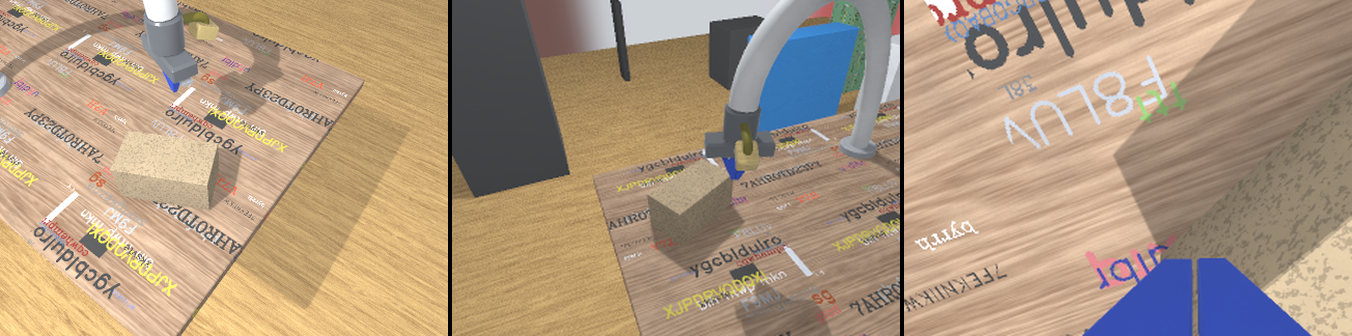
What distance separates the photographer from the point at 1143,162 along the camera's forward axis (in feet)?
0.811

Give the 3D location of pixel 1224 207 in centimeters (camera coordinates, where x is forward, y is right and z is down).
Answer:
(24.0, 4.8, 1.9)

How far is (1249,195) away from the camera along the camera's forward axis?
0.226 m

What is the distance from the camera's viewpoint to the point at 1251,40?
0.218 meters

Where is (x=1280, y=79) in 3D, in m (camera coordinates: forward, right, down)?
(0.223, 0.071, -0.041)

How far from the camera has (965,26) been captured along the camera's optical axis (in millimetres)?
228

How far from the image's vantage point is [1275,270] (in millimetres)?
171

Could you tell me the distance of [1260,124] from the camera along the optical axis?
0.765 ft

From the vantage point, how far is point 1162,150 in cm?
24.4

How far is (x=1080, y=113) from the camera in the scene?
240 millimetres

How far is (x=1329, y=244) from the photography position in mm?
160
